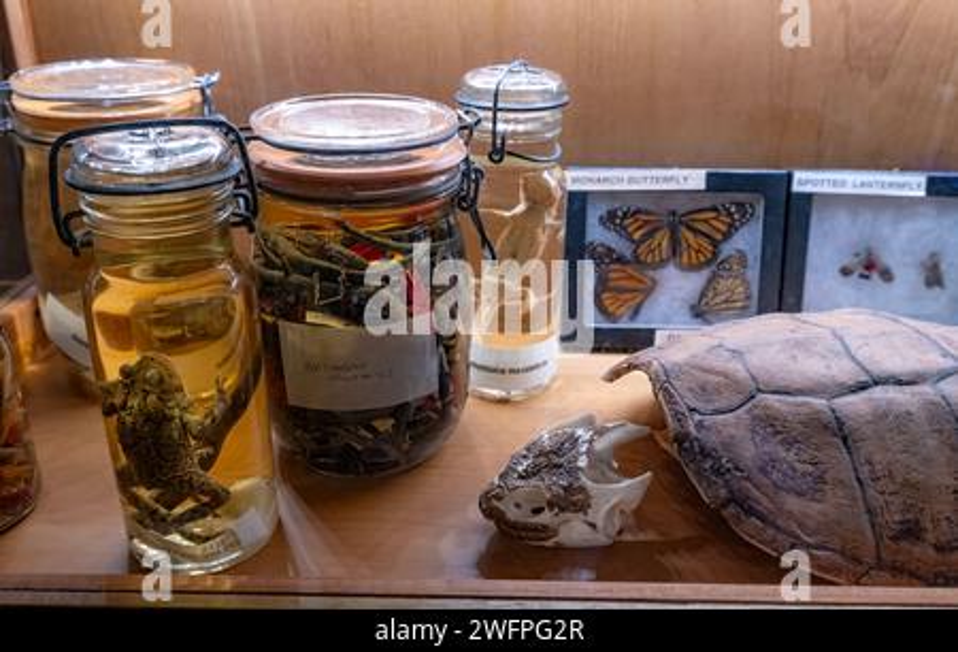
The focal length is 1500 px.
* **depth at the framed butterfly display case @ [669, 252]:** 95 cm.
* **the jar lid @ [354, 124] camera distance:** 75 cm.
* **nearest to cam (the monarch butterfly specimen @ [678, 233]|the animal skull @ [567, 486]):** The animal skull.
* **pixel [371, 361] or pixel [105, 33] in front:** Pixel [371, 361].
* **lens-to-glass jar with metal clasp @ [173, 335] distance:** 70 cm.
* **est. distance the monarch butterfly specimen @ [678, 233] to pixel [316, 363]:** 30 cm.
* **pixel [316, 363] depth estimate:** 75 cm.
* **depth of pixel [718, 35]:** 91 cm.
